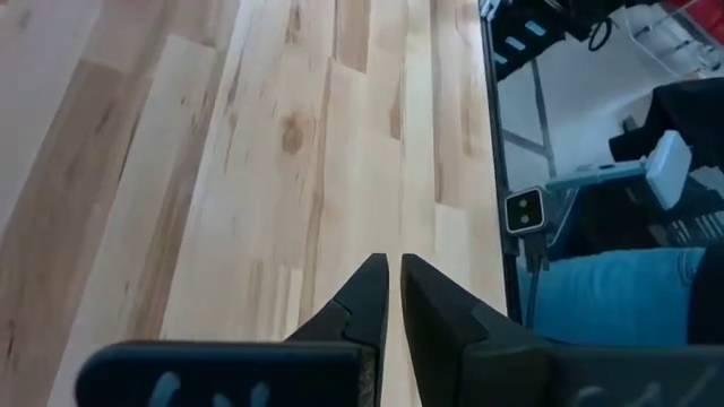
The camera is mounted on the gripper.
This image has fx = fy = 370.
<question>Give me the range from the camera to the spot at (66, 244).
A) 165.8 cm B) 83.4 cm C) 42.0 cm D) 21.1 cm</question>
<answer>D</answer>
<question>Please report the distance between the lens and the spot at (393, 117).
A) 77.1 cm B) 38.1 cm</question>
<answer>B</answer>
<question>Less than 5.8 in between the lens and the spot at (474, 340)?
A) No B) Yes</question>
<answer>B</answer>
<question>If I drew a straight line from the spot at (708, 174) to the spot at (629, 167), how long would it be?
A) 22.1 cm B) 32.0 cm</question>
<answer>A</answer>
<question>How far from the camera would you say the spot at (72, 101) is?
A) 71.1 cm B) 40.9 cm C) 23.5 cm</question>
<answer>C</answer>
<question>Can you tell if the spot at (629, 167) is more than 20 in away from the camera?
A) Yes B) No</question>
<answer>A</answer>
